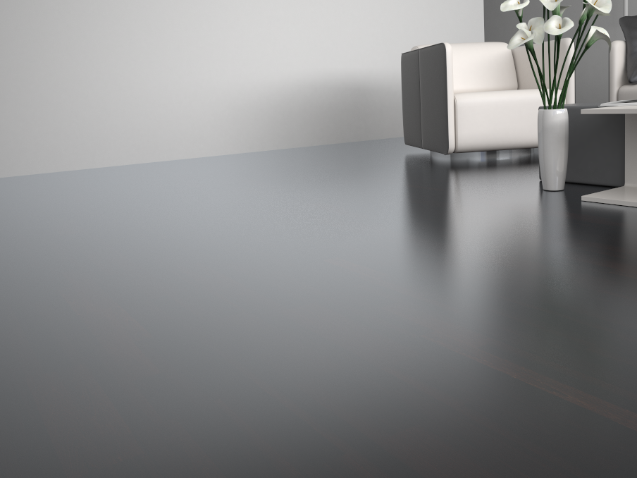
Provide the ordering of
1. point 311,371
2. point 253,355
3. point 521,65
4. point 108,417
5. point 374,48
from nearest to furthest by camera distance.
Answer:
point 108,417 < point 311,371 < point 253,355 < point 521,65 < point 374,48

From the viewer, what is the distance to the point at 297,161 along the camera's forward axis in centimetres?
389

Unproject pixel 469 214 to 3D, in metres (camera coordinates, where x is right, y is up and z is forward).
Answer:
(0.49, 0.08, 2.00)

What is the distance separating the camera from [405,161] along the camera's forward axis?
3.58 meters

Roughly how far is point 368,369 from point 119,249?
1.08m

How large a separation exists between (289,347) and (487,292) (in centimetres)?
44

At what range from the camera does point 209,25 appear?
14.4 ft

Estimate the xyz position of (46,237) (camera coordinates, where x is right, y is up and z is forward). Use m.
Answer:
(-0.87, 0.01, 2.01)

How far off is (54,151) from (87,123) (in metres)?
0.28

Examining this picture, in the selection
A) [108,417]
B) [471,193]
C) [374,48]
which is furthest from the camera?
[374,48]

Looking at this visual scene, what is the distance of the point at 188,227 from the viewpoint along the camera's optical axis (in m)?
2.05

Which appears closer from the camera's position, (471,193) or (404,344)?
(404,344)

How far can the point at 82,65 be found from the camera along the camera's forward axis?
399cm

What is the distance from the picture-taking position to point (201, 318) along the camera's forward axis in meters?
1.20

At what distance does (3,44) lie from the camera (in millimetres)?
3726

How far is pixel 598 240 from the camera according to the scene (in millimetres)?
1601

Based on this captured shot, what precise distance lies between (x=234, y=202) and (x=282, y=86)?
100 inches

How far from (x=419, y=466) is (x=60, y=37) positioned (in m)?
3.95

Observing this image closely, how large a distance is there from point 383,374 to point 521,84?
339 centimetres

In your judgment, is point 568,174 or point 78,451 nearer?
point 78,451

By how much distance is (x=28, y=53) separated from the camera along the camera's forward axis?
3.81 metres

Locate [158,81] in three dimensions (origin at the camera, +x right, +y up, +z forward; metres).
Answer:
(-1.12, 1.10, 4.27)

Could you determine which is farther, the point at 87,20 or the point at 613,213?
the point at 87,20
